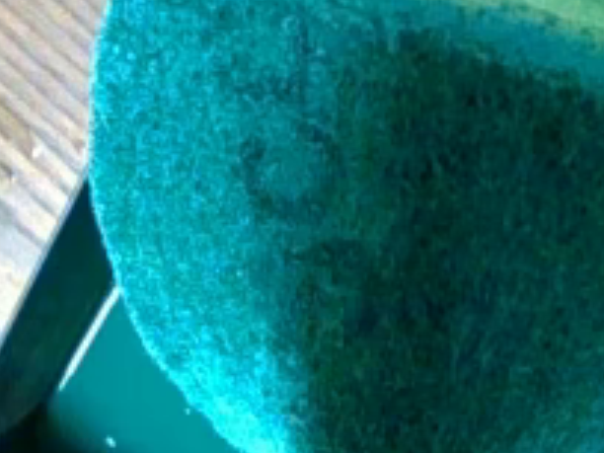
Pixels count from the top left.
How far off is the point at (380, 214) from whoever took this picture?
7.3 cm.

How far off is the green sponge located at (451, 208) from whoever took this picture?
7.1 cm.

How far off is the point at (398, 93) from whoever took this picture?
7.0 cm.

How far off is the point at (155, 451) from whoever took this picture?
30.3 cm.

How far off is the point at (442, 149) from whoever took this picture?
7.0 cm.

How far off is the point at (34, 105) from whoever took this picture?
28.6 cm.

